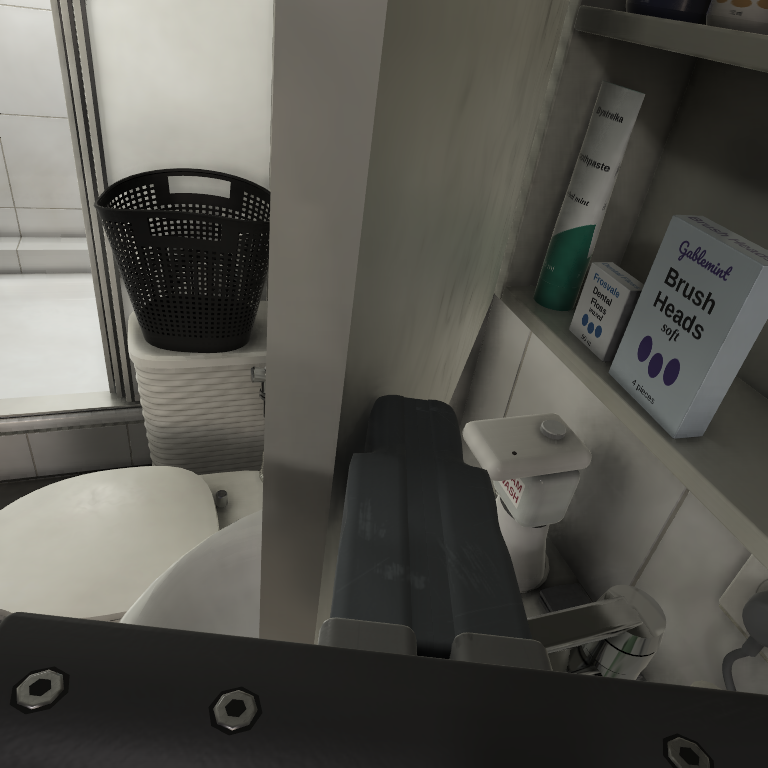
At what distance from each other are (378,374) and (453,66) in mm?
68

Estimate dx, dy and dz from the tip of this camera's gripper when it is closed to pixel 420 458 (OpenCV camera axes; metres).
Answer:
(0.002, -0.001, -0.032)

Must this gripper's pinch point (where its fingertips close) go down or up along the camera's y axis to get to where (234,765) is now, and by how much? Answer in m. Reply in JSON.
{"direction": "down", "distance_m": 0.017}

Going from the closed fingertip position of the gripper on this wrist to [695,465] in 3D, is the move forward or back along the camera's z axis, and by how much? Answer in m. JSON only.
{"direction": "forward", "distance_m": 0.182}

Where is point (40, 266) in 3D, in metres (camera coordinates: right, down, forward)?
(-1.309, -0.448, 2.295)

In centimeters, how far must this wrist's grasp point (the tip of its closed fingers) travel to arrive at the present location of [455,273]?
9.5

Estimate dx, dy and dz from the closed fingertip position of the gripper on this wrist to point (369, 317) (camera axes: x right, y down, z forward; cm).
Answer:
(-0.9, -2.9, -3.5)

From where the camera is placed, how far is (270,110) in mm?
1394

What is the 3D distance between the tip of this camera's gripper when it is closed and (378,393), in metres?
0.016

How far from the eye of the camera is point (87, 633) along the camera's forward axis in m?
0.061

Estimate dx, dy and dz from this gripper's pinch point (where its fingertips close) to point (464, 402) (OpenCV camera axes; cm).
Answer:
(10.6, 1.0, 68.4)

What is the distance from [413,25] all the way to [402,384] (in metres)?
0.103

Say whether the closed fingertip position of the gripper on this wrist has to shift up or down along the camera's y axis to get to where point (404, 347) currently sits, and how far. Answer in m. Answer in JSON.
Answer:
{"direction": "up", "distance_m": 0.026}

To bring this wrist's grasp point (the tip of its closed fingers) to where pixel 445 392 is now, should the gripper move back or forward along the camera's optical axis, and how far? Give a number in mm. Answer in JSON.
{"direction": "forward", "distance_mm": 177}

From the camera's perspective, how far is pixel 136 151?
135.6cm

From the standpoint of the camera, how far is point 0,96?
2.054 m

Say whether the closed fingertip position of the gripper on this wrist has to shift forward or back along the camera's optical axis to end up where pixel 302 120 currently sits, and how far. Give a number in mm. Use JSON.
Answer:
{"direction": "back", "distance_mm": 63}

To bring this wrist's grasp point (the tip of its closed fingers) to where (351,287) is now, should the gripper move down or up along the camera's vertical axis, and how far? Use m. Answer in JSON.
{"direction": "up", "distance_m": 0.032}

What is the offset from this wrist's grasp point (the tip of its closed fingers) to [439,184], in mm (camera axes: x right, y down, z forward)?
(8, -65, -5)

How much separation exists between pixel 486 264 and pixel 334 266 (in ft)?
0.866
